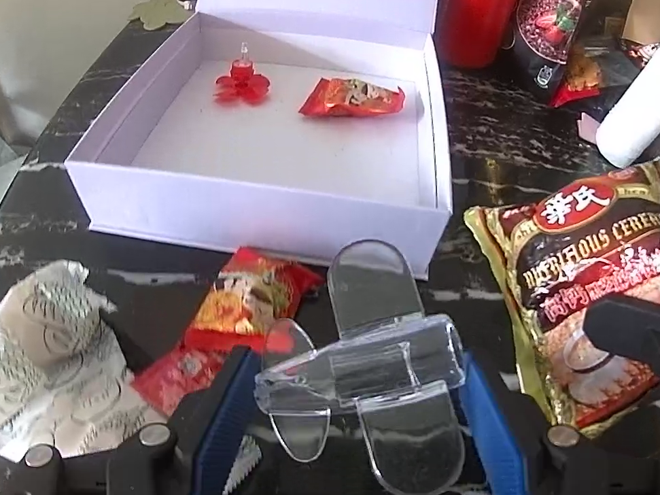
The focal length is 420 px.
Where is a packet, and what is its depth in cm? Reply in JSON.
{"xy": [598, 282], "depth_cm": 10.4}
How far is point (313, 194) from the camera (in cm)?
20.2
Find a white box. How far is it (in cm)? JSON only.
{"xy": [265, 207], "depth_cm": 21.2}
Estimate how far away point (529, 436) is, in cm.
7.6
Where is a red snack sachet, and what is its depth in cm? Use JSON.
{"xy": [353, 98], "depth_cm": 31.7}
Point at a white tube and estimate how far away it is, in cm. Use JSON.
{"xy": [646, 112], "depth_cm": 31.0}
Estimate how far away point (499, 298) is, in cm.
24.9
